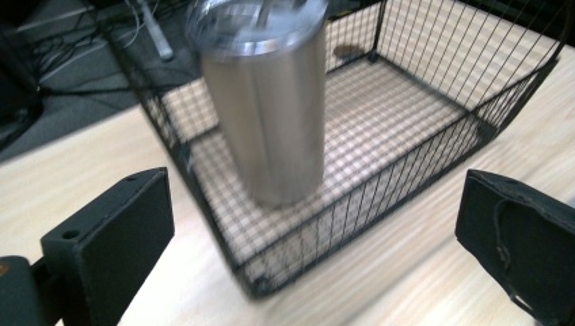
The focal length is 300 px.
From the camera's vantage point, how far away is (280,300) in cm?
24.5

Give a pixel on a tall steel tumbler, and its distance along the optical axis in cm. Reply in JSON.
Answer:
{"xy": [266, 102], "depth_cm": 18.0}

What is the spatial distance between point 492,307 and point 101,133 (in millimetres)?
453

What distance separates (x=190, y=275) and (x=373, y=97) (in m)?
0.299

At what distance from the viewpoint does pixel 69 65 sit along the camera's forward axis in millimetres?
1594

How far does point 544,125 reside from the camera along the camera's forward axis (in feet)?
1.111

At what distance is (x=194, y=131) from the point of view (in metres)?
0.369

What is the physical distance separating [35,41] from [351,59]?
2.165 m

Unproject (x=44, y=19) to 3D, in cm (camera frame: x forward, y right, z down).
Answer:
(176.1, -146.7, -86.4)

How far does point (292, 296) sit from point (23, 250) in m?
0.267

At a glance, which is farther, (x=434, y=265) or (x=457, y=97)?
(x=457, y=97)

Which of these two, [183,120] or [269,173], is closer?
[269,173]

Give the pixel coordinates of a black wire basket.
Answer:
[434, 143]

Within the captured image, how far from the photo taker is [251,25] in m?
0.171

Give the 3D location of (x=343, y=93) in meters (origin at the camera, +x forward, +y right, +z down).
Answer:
(0.393, 0.075, -0.094)

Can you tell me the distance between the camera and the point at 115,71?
1534mm

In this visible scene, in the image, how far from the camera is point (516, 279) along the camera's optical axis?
0.065 meters

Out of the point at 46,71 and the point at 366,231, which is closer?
the point at 366,231

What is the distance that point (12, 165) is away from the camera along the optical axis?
13.91 inches
